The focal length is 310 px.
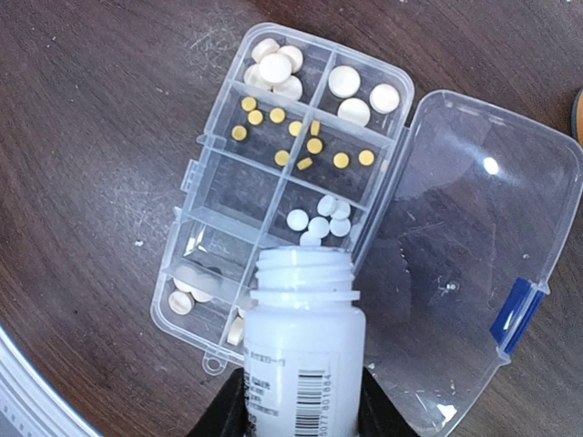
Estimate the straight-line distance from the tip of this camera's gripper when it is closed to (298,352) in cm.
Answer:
3.7

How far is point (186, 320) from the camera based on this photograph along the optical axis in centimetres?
12.9

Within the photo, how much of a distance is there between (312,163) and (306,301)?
0.062 meters

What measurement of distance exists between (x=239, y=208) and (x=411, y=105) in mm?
82

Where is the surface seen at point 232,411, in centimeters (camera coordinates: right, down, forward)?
(-1.6, 5.0, 6.7)

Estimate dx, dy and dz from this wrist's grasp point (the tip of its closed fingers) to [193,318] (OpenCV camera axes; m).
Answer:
(-0.047, -0.009, 0.036)

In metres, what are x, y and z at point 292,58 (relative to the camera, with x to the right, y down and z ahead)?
(-0.001, -0.061, 0.109)

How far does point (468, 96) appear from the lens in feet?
0.367

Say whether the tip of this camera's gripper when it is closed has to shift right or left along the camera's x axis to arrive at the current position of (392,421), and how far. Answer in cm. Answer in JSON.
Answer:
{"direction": "right", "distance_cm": 2.1}

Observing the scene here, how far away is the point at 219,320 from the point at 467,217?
11.6 cm

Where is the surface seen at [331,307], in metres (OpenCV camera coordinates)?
(0.008, 0.022, 0.072)

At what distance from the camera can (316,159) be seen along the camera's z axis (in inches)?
4.64

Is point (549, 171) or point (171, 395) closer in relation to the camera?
point (549, 171)

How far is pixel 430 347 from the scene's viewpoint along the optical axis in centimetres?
12.7

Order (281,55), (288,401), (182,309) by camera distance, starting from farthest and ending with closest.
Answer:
(182,309) > (281,55) > (288,401)

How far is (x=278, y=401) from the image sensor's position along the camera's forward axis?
0.062 meters

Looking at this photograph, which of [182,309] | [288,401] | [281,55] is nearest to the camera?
[288,401]

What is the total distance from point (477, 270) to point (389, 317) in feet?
0.150

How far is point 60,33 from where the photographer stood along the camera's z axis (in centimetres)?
11.8

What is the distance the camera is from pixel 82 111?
0.404 ft

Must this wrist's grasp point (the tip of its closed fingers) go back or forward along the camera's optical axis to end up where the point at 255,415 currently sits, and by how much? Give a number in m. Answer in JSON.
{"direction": "back", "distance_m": 0.028}

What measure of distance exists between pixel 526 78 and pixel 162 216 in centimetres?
18.1

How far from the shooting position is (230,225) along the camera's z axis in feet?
0.390

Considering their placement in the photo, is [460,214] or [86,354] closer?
[460,214]

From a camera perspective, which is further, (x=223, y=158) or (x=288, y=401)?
(x=223, y=158)

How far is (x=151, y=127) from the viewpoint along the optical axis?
0.401 feet

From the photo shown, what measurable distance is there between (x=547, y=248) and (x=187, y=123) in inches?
7.07
